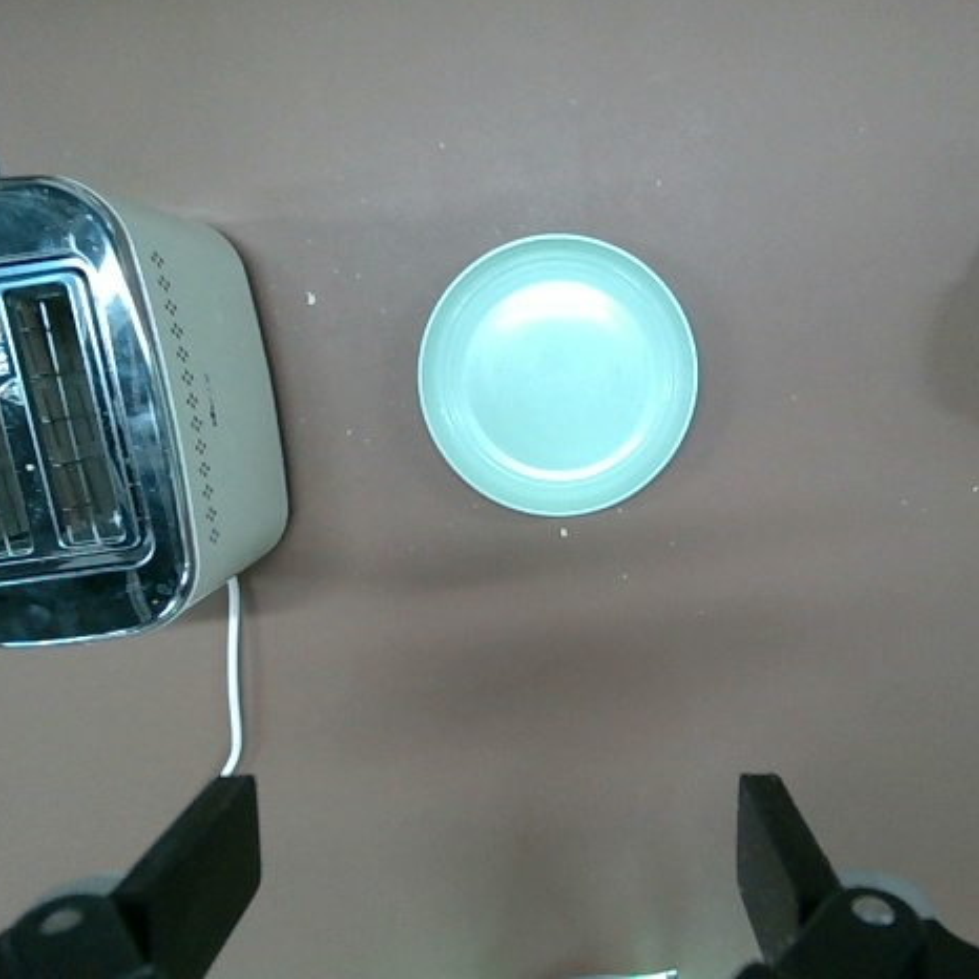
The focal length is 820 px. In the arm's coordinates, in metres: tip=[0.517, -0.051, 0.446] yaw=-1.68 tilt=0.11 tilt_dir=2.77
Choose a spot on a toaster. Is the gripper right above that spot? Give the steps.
Toaster: pixel (80, 433)
Where the gripper would land: (556, 449)
Gap right in the image ~ -0.254 m
Gap up in the image ~ 0.039 m
Image right, in the arm's axes = (cos(yaw), sin(yaw)) = (cos(-1.68), sin(-1.68)) = (-0.109, -0.994)
Image up, in the arm's axes = (-sin(yaw), cos(yaw)) = (0.994, -0.109)
Move = gap right * image right + gap up * image up = -0.254 * (-0.109, -0.994) + 0.039 * (0.994, -0.109) = (0.066, 0.248) m
Target = tip + move = (0.517, -0.051) + (0.066, 0.248) = (0.583, 0.197) m
Distance to move = sqrt(0.066**2 + 0.248**2) = 0.257 m
Lined up (within 0.02 m)? 0.257 >= 0.02, so no
